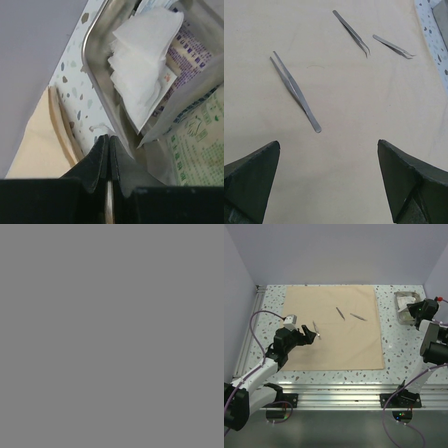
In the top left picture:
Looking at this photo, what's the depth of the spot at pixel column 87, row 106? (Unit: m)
0.342 m.

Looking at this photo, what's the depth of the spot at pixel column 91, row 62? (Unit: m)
0.269 m.

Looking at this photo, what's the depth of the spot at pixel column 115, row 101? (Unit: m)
0.248 m.

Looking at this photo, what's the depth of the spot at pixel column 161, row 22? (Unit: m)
0.197 m.

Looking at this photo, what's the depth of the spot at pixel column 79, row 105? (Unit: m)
0.359 m.

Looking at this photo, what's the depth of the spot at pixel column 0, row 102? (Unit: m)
0.449 m.

